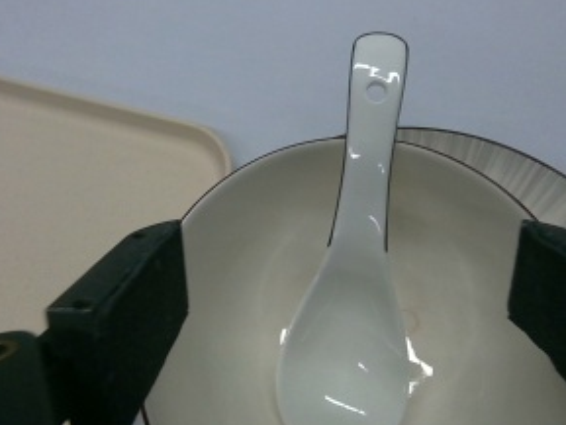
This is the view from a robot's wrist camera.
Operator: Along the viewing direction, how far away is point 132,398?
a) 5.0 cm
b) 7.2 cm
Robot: b
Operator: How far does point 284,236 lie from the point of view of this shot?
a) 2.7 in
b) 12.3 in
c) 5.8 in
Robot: c
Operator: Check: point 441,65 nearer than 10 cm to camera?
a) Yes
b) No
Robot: b
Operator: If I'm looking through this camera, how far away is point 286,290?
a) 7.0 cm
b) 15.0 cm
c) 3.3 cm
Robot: b
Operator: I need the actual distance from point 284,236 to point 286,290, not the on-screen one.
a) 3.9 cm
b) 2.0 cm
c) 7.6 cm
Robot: b
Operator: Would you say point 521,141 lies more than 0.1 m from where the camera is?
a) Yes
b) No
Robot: a
